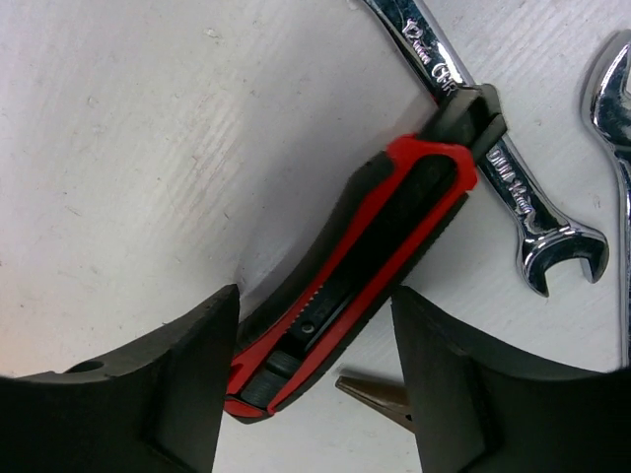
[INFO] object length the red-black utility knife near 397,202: 15.2 centimetres
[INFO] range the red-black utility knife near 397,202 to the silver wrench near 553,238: 5.8 centimetres
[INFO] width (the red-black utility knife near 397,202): 3.2 centimetres
